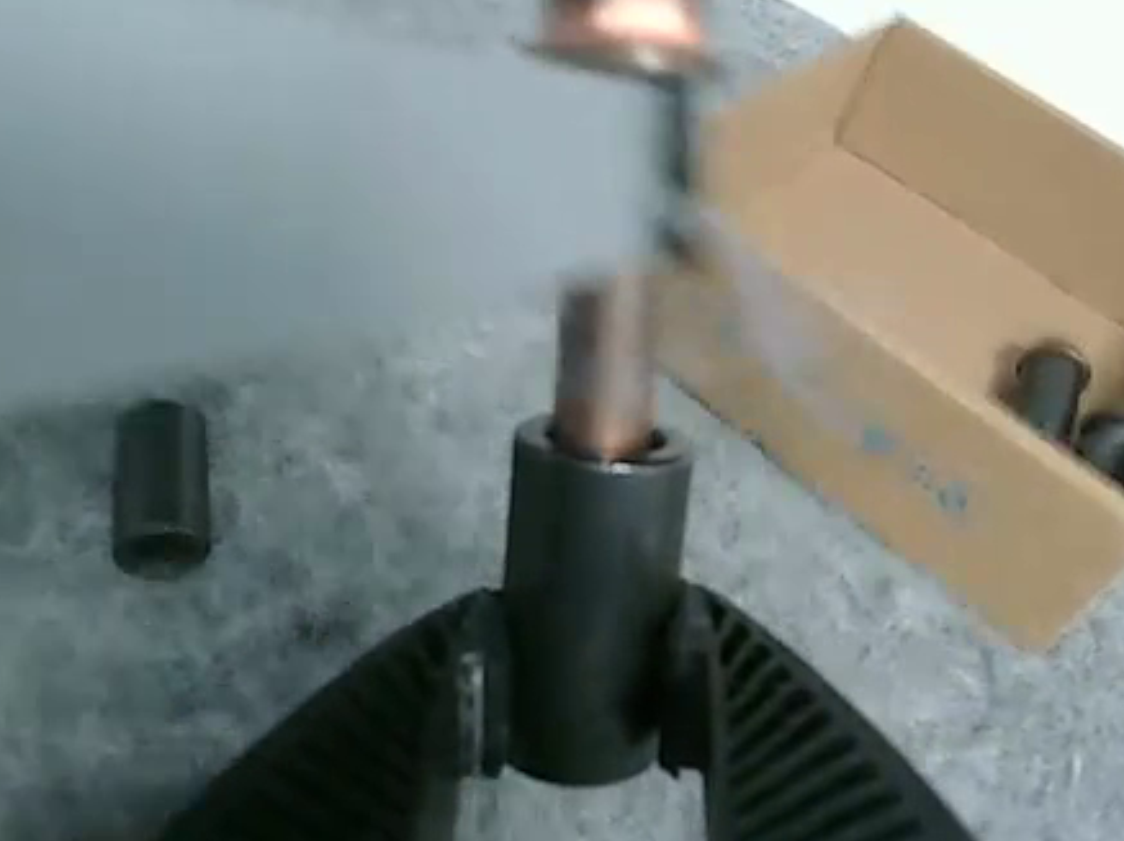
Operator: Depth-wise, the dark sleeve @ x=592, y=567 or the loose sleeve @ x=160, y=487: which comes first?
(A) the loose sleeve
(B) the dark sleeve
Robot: (B)
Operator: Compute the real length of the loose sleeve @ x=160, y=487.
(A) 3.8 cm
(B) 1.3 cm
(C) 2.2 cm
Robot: (A)
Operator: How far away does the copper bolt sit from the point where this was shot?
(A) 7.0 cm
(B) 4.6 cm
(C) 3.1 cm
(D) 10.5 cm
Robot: (D)
